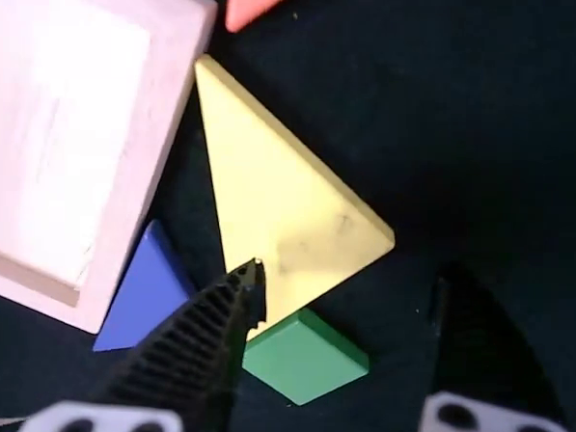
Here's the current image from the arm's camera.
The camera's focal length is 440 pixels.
By my estimate, the yellow triangle at (278,223) is 127 millimeters from the camera.
Along the camera's viewing axis, pixel (365,399) is 182 millimeters out.
Comparing how far pixel (357,386) and pixel (68,7) are from the camera, the nearer is pixel (68,7).
Between pixel (185,400) and pixel (429,288), the one lying at greater depth is pixel (429,288).
As the crow flies, pixel (365,399) to the yellow triangle at (278,223) is 99 millimeters.
